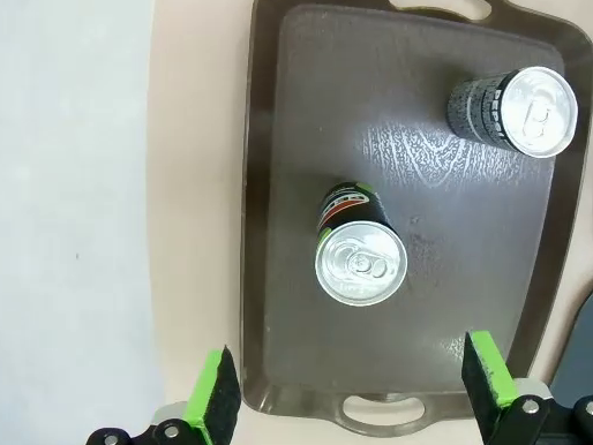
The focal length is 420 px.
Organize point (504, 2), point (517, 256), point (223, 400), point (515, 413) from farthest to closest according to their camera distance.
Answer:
point (517, 256)
point (504, 2)
point (223, 400)
point (515, 413)

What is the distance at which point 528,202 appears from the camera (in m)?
0.329

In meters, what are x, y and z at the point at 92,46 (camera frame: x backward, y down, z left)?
(-0.312, -0.153, 0.179)

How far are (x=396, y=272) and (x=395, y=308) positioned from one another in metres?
0.147

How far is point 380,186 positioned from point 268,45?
0.467 feet

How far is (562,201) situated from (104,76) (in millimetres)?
413

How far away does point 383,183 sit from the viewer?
33.2 centimetres

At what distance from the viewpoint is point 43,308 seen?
0.396 meters

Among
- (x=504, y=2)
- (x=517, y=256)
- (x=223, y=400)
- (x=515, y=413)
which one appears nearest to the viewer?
(x=515, y=413)

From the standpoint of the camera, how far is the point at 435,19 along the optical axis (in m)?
0.290

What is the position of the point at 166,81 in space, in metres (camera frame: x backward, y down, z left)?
(-0.319, -0.116, 0.107)

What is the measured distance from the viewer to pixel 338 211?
0.841 ft

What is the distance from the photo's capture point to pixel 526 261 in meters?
0.345

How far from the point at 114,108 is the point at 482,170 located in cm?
31.6

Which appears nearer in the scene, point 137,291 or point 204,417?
point 204,417

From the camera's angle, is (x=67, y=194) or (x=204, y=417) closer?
(x=204, y=417)

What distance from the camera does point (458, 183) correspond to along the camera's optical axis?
0.327m

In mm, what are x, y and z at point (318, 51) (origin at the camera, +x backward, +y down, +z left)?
(-304, -133, -16)

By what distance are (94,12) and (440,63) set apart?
296mm

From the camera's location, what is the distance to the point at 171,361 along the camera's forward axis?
0.400m

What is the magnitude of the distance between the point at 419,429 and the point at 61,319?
0.396 metres

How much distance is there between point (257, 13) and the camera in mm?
276

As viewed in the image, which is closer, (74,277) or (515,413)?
(515,413)
